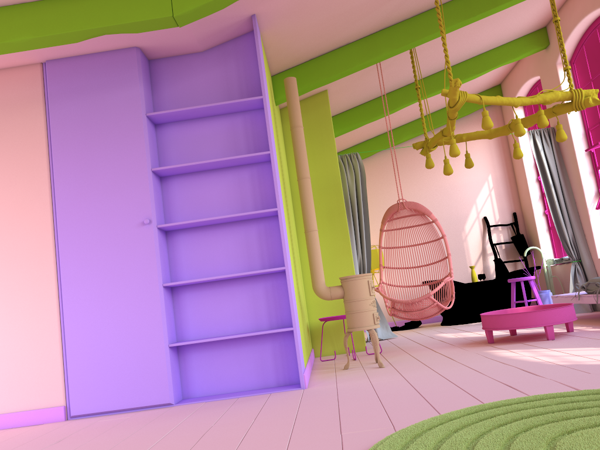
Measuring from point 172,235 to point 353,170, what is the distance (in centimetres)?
396

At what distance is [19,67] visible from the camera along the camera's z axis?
173 inches

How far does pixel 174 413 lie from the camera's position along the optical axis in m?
3.64

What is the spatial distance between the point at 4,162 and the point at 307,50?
3.01m

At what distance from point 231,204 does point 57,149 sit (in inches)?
58.3

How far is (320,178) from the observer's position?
6.37 meters

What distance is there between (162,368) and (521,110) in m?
7.87

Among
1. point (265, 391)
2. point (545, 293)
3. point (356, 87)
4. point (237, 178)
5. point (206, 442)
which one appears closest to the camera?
point (206, 442)

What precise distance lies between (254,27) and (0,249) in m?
2.75

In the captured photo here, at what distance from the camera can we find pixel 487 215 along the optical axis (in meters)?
9.44

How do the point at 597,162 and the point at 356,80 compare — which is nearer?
the point at 356,80

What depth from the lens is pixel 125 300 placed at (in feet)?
13.3

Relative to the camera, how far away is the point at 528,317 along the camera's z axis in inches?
189

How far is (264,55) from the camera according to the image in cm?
483

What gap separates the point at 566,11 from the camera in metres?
6.96

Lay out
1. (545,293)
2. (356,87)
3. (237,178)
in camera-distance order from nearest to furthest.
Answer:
(237,178)
(356,87)
(545,293)

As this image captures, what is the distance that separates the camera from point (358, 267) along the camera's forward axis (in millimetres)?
7470

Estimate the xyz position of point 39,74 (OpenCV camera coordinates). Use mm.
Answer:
(-2194, -1317, 4377)

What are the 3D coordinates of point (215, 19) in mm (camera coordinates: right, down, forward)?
(-680, -1713, 4199)

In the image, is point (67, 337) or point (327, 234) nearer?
point (67, 337)

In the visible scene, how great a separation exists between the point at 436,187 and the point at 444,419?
7.70 meters

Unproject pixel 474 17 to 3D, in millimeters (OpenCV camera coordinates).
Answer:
(1857, -2276, 5535)

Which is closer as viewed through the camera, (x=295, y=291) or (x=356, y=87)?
(x=295, y=291)
